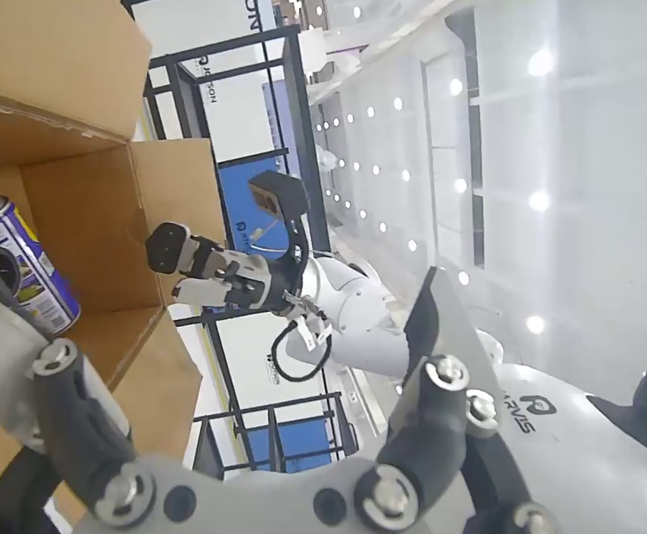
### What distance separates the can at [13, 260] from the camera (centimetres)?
26.6 centimetres.

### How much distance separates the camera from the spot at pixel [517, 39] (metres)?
4.434 metres.

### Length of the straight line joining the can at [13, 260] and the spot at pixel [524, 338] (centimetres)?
591.7 centimetres.

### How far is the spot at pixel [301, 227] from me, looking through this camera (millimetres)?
360 millimetres.

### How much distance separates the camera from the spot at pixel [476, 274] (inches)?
225.7 inches.

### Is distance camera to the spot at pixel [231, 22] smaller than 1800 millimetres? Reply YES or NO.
NO.

